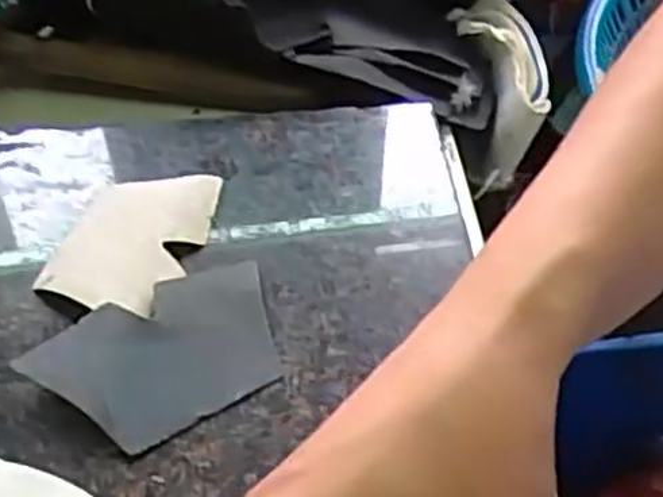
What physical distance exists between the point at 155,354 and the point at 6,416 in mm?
58

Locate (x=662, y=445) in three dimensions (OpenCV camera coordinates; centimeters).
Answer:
(29.9, 17.7, 84.0)

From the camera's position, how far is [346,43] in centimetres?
50.5

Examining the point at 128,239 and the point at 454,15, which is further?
the point at 454,15

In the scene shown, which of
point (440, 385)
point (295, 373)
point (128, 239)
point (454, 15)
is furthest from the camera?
point (454, 15)

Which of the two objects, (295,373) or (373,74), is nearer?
(295,373)

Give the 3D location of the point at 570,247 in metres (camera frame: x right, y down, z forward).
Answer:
(0.065, 0.000, 0.254)

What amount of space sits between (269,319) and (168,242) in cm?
6.0

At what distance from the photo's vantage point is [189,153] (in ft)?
1.488

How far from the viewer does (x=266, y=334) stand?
1.206 feet

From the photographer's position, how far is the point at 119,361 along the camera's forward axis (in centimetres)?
34.6

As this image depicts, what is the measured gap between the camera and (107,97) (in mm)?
527

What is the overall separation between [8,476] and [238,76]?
0.254m

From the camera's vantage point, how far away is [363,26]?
20.60 inches

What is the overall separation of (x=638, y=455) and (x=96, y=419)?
0.636 m

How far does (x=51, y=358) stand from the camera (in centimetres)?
34.8

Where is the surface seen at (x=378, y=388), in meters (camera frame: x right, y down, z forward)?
(0.013, 0.038, 0.253)

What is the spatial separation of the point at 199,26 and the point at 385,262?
0.187 meters

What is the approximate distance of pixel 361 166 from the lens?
44.5 centimetres

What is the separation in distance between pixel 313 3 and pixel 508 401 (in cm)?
34.0

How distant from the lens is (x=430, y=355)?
0.815ft

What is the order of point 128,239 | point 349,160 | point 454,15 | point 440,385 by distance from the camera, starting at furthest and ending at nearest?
1. point 454,15
2. point 349,160
3. point 128,239
4. point 440,385

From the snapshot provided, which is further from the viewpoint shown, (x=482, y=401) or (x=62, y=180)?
(x=62, y=180)
